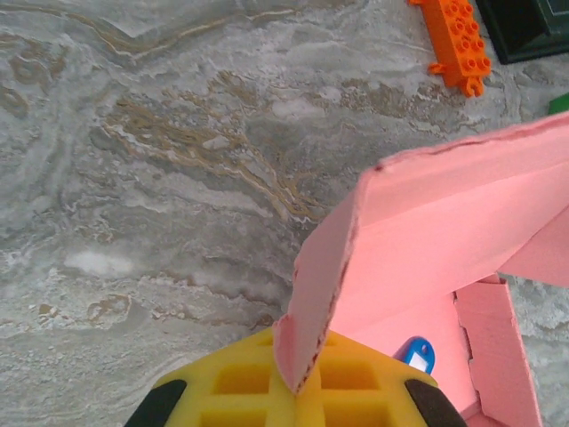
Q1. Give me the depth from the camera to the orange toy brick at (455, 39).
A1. 28.0cm

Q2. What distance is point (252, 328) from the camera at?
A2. 20.9cm

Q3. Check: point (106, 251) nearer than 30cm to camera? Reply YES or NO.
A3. YES

